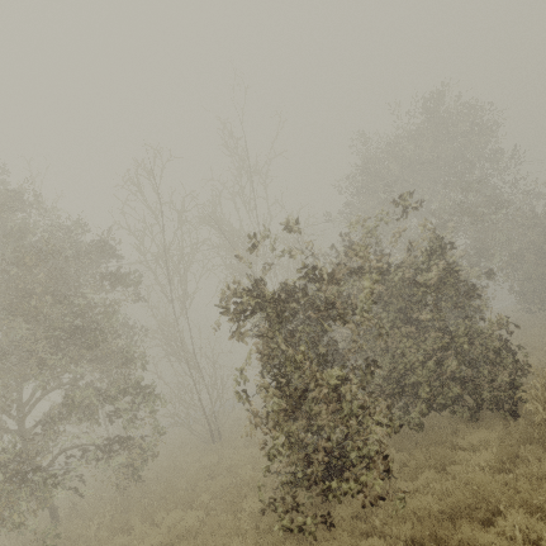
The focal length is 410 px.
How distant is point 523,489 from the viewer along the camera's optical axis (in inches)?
247

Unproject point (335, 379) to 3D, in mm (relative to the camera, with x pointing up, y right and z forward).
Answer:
(-1852, 1048, 6880)

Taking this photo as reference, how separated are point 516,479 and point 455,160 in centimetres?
1923

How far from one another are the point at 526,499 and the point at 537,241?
1935 cm

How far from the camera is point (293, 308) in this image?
8233mm

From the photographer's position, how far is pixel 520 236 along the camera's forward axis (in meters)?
22.6

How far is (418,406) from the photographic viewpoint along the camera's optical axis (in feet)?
32.4

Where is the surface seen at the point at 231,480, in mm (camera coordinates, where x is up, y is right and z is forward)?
(-6253, -1268, 11690)

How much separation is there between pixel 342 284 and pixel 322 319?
82 centimetres

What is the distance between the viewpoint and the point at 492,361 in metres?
10.3

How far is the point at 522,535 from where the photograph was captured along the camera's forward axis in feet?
18.0

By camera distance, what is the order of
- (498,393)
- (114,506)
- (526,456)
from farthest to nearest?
(114,506), (498,393), (526,456)

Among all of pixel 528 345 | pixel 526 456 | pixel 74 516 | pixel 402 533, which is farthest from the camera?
pixel 528 345

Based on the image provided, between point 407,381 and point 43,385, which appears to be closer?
point 407,381

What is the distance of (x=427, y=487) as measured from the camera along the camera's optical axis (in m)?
8.19

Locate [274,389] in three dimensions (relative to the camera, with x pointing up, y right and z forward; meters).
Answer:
(-1.98, 0.01, 6.70)

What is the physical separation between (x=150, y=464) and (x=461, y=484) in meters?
15.1

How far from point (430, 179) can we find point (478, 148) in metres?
2.96

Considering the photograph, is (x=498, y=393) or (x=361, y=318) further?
(x=498, y=393)

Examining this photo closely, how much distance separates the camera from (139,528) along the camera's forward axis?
982 cm

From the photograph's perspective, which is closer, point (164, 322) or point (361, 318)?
point (361, 318)
